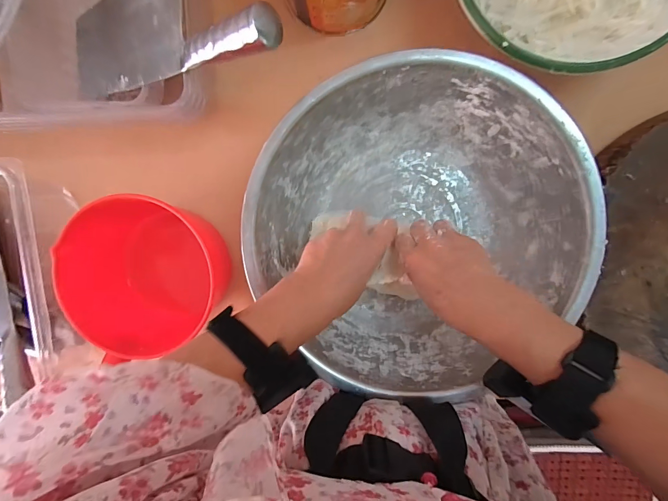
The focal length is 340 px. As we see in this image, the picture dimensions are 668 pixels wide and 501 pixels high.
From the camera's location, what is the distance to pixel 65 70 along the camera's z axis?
1.401ft

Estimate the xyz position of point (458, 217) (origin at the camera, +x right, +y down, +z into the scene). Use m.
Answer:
(0.157, -0.041, 0.433)

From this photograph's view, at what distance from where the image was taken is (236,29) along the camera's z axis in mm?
256

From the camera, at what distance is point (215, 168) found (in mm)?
514

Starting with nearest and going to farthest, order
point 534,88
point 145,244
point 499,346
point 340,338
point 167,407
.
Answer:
point 167,407
point 499,346
point 534,88
point 340,338
point 145,244

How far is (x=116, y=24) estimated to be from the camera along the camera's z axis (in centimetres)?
37.2

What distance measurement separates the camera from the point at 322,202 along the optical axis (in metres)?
0.44

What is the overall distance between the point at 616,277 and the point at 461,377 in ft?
0.70

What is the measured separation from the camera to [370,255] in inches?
12.45

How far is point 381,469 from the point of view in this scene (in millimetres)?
230

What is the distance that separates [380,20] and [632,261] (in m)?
0.42

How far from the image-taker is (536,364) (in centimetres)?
24.3

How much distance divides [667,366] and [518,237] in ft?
0.71

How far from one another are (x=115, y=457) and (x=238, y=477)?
0.07 meters

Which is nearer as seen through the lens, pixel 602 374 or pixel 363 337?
pixel 602 374

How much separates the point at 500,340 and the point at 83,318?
1.432 ft

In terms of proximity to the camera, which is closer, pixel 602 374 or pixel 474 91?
pixel 602 374

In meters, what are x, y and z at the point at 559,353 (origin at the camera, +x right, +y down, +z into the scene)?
(0.157, 0.072, 0.237)

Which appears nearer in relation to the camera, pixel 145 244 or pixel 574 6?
pixel 574 6

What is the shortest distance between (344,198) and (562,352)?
0.29 meters

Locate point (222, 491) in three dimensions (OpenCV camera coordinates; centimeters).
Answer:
(-4.8, 10.4, 14.7)

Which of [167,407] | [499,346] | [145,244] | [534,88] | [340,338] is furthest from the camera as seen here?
[145,244]

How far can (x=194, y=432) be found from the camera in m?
0.20
